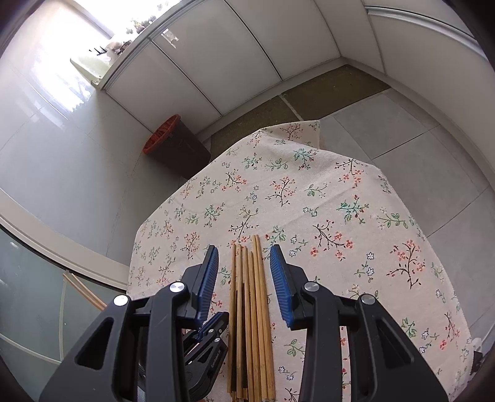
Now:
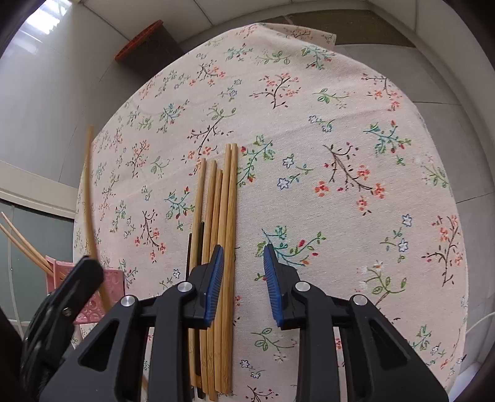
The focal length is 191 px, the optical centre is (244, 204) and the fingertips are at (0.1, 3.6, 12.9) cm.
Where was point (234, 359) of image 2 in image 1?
[274, 368]
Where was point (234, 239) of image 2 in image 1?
[265, 290]
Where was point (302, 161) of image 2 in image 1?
[301, 238]
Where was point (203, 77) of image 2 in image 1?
[231, 184]
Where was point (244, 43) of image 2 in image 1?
[254, 153]
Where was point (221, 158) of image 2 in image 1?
[251, 243]
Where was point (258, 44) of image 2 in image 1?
[264, 153]
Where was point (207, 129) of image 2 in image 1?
[241, 224]
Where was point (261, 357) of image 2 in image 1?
[292, 361]
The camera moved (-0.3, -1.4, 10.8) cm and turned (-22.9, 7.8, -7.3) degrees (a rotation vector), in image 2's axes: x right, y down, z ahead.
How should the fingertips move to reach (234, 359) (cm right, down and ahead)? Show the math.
In image 1: (274, 368)
Lens distortion: too large to triangulate
Estimated depth ≈ 12.5 cm
Right of the camera ≈ -0.8 cm
Down from the camera ≈ 13.4 cm
From the fingertips = (right, down, depth) - fingertips = (-0.8, 13.4, 12.5) - (0.1, 3.6, 12.9) = (-0.9, 9.8, -0.4) cm
Between the fingers? no
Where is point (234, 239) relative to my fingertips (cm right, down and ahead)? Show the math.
In image 1: (265, 290)
Lens distortion: too large to triangulate
Estimated depth ≈ 15.0 cm
Right of the camera = (x - centre x) · depth / focal length = (234 - 244) · 15.0 / 191 = -0.8 cm
Down from the camera = (y - centre y) · depth / focal length = (239 - 204) · 15.0 / 191 = 2.7 cm
From the fingertips = (right, down, depth) - fingertips = (-0.8, 2.7, 15.0) - (0.1, 3.6, 12.9) = (-0.9, -0.9, 2.1) cm
Between the fingers? no
